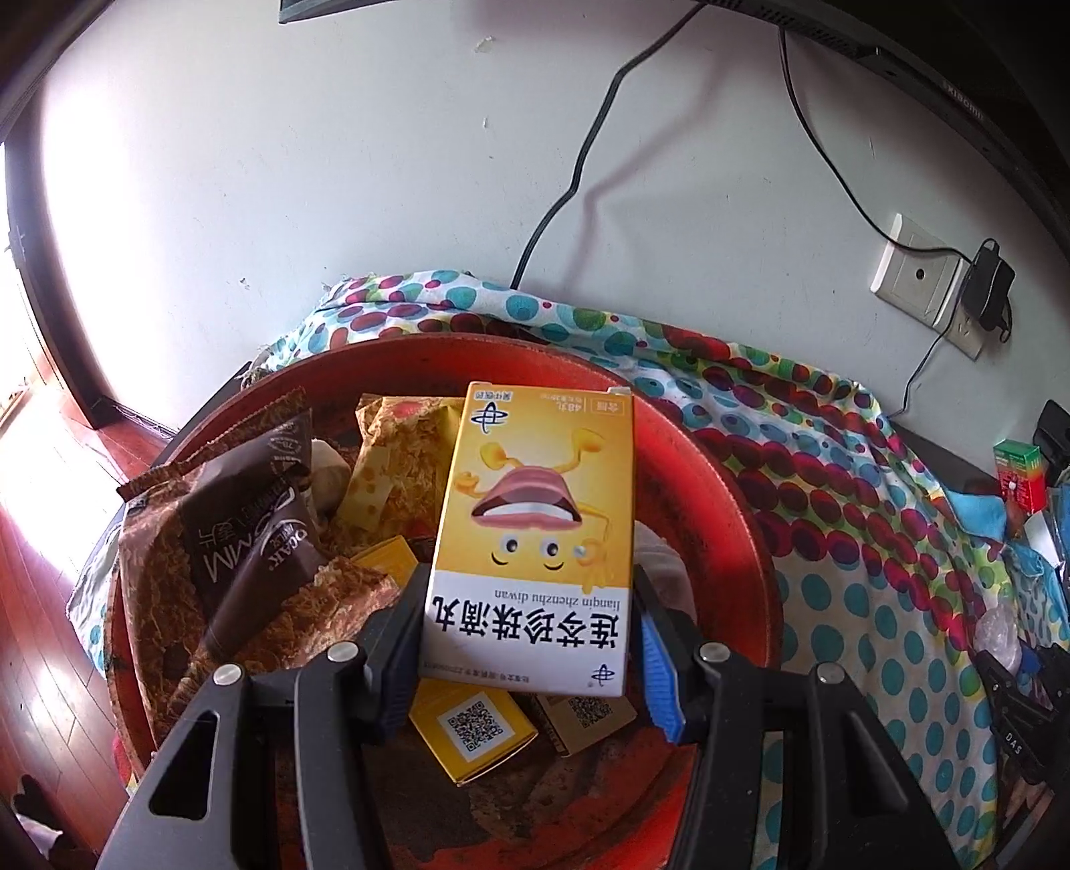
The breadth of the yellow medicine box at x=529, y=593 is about 48 mm.
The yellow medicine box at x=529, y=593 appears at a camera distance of 93 mm.
